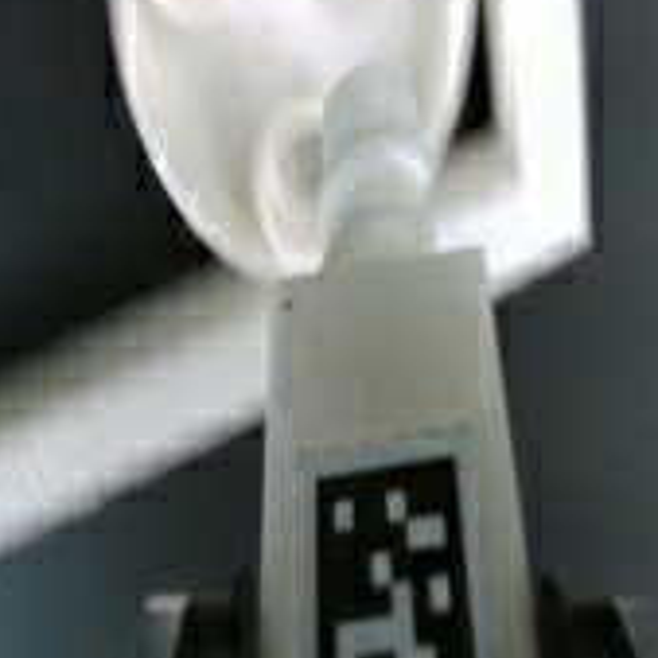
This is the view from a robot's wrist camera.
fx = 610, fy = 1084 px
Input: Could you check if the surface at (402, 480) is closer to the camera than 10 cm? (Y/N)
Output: Y
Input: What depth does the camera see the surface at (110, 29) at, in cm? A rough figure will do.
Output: about 20 cm
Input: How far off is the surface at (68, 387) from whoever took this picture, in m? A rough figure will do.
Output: about 0.21 m
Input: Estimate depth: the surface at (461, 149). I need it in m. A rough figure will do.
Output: about 0.22 m
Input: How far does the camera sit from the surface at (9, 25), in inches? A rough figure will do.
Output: about 8 in
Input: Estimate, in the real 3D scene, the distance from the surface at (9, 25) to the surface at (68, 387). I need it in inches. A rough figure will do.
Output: about 3 in
